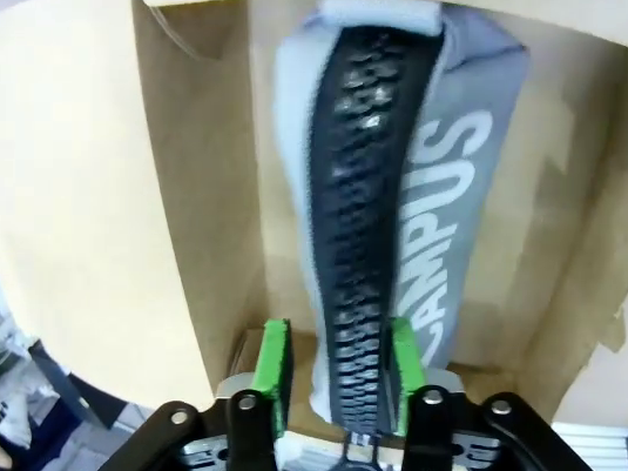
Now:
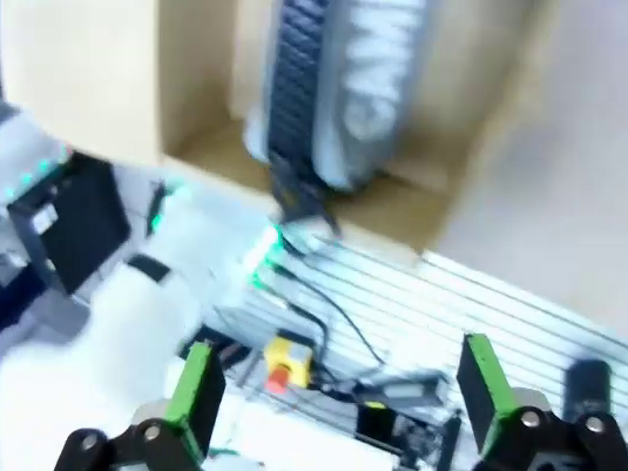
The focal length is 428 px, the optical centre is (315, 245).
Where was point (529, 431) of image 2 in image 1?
on the gripper
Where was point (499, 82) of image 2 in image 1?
[559, 267]
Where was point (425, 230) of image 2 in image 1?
hidden
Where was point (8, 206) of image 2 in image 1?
[29, 348]
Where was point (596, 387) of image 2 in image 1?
out of view
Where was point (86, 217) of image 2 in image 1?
hidden
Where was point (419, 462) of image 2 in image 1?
out of view
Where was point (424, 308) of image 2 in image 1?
hidden
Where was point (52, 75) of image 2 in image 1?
[73, 329]
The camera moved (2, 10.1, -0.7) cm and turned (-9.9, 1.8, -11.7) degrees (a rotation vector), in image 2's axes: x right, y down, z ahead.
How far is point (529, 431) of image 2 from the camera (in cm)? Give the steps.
Match in image 1: it moves with the camera, so can't triangulate
Estimated depth ≈ 8.6 cm
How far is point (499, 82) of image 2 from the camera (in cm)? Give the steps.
Match in image 1: (559, 267)
Lens distortion: too large to triangulate
Estimated depth ≈ 22.9 cm
